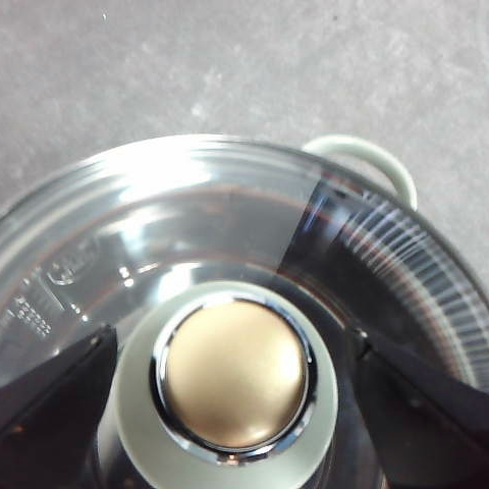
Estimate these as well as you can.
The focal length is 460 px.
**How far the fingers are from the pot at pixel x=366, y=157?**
about 16 cm

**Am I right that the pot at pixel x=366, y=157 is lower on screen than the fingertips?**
no

